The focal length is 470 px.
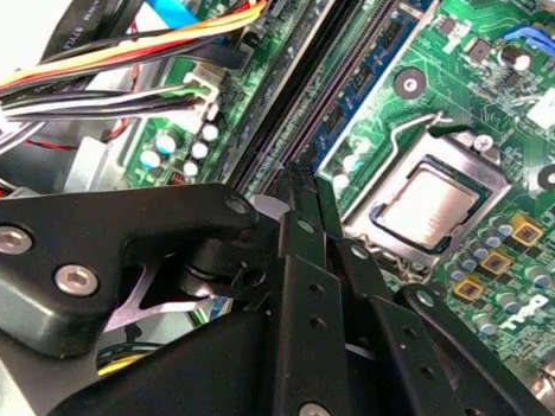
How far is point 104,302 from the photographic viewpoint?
73 millimetres

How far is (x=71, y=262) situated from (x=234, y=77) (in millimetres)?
119

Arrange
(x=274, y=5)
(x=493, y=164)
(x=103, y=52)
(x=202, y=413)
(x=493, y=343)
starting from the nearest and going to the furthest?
(x=202, y=413) → (x=103, y=52) → (x=274, y=5) → (x=493, y=164) → (x=493, y=343)

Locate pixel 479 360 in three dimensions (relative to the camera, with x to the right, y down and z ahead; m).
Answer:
(0.046, 0.035, 0.107)

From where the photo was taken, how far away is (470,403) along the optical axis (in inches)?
4.02

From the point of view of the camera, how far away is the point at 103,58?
4.92 inches

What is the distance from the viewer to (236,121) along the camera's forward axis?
0.591ft

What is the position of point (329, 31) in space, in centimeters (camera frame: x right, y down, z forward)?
(1.8, -6.2, 16.8)

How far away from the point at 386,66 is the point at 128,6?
93 millimetres

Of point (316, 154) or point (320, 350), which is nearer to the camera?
point (320, 350)

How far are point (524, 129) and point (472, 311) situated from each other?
9.6cm

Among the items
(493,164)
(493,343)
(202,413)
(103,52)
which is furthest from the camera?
(493,343)

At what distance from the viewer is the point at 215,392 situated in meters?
0.070

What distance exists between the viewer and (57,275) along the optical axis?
73 mm

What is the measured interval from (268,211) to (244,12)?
5.8 cm

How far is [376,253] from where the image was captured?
8.45 inches

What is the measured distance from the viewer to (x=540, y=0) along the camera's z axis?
5.46 inches

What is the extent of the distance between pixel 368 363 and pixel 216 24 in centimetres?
9.8

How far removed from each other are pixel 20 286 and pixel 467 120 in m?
0.168

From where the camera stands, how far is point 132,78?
172mm

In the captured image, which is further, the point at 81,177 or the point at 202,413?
the point at 81,177

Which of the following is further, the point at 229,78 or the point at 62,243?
the point at 229,78

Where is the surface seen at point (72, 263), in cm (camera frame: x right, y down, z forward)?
(-3.4, 0.9, 7.6)
